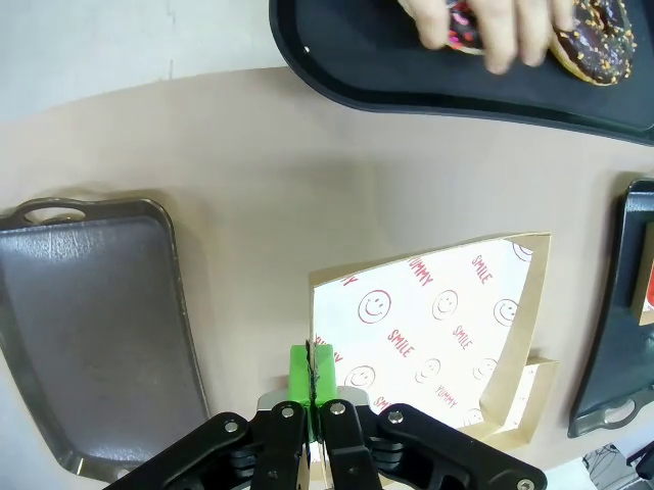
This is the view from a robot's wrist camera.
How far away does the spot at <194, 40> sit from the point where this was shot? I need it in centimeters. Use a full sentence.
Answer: The range from the camera to the spot at <194, 40> is 28.9 centimeters.
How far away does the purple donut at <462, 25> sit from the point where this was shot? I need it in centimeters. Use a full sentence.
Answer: The range from the camera to the purple donut at <462, 25> is 22.3 centimeters.
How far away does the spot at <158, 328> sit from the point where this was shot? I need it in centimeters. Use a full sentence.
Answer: The range from the camera to the spot at <158, 328> is 35.5 centimeters.
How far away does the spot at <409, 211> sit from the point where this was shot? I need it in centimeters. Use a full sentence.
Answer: The range from the camera to the spot at <409, 211> is 34.6 centimeters.
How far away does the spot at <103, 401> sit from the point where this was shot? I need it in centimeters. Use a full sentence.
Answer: The range from the camera to the spot at <103, 401> is 38.0 centimeters.
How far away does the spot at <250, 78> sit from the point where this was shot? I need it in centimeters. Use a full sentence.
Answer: The range from the camera to the spot at <250, 78> is 30.3 centimeters.
